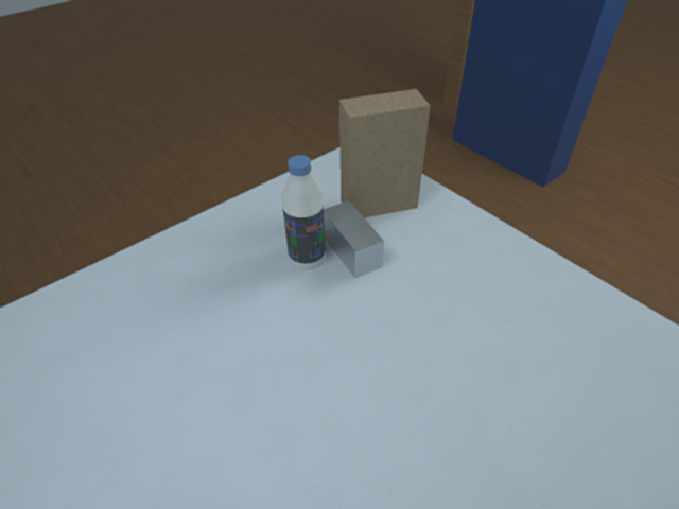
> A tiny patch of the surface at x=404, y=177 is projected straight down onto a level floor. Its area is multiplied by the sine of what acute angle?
0 degrees
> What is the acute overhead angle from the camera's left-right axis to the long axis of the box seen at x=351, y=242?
62 degrees
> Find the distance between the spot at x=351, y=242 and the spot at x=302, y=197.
102 mm
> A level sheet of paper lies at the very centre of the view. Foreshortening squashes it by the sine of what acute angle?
44 degrees
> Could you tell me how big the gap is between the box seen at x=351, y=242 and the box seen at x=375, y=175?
16 mm
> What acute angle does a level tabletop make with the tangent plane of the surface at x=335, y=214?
1 degree
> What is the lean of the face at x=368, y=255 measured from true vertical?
0 degrees
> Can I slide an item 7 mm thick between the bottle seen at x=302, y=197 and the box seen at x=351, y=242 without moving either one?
yes
